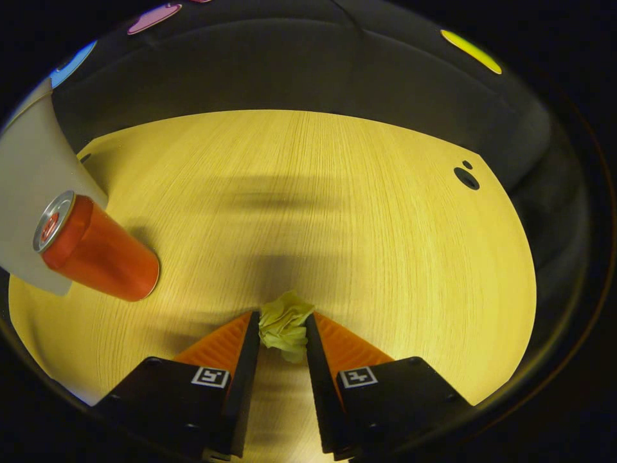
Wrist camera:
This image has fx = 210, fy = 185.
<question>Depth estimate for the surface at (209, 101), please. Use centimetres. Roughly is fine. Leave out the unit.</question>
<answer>29</answer>
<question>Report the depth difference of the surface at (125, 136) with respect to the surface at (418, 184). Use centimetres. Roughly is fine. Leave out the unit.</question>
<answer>6</answer>
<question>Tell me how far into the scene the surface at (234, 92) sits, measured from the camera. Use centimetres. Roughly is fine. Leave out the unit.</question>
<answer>28</answer>
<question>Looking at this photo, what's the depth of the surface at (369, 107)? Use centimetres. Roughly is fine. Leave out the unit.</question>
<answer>31</answer>
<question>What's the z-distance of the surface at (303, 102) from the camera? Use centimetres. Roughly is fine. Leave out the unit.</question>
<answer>31</answer>
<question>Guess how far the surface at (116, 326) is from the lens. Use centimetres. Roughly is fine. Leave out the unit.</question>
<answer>11</answer>
